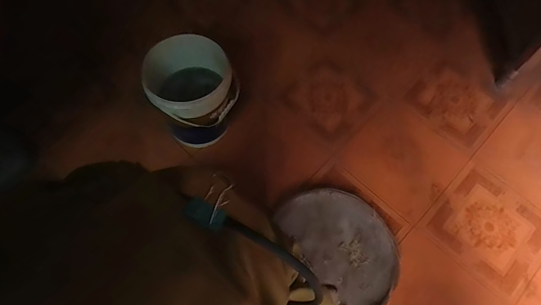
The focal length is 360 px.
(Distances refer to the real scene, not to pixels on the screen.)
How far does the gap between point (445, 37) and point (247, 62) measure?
3.326ft

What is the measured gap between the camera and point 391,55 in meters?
1.754

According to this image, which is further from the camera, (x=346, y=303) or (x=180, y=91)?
(x=180, y=91)

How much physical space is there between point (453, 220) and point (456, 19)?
3.619 ft

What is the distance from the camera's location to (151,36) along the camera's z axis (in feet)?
4.085

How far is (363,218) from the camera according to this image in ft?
4.341

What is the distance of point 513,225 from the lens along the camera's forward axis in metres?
1.344

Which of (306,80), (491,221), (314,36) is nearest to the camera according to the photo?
(491,221)

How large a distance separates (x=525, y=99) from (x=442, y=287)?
962 millimetres

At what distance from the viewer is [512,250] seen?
130.1 centimetres

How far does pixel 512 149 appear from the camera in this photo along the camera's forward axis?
147.4 cm

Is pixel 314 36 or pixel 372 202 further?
pixel 314 36

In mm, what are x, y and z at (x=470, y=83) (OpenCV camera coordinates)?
(903, -314, 1625)

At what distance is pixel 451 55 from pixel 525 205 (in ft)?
2.486

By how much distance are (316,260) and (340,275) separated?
0.314ft

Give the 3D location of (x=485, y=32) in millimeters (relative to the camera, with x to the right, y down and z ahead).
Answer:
(1057, -592, 1772)

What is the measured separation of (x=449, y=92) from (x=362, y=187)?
0.636m

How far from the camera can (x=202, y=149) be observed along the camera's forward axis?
146.0cm

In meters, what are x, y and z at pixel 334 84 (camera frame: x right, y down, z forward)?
(0.291, -0.308, 1.638)

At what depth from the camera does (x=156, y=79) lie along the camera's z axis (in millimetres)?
1239

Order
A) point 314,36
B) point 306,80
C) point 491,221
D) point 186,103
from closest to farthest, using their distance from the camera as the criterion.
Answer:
point 186,103 < point 491,221 < point 306,80 < point 314,36

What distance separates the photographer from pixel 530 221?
134.9cm

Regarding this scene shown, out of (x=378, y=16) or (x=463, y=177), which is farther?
(x=378, y=16)
